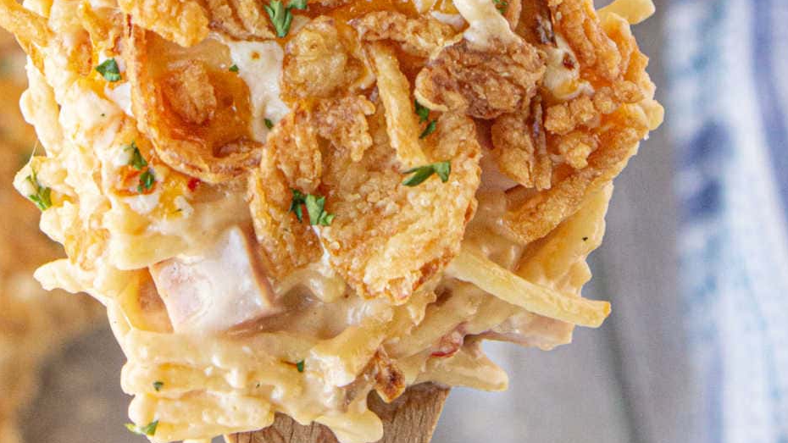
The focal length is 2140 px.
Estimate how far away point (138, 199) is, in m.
0.259
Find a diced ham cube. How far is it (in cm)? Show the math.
Position in the image: (216, 286)
Edges: (161, 300), (263, 274)
Span in the image = √((263 − 161)² + (300 − 274)²) = 105 px
Physical span ≈ 1.3 cm
Distance = focal length × physical span ÷ span in the image = 2140 × 1.3 ÷ 105 = 26.5 cm
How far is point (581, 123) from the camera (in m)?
0.263
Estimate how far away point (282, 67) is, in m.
0.263
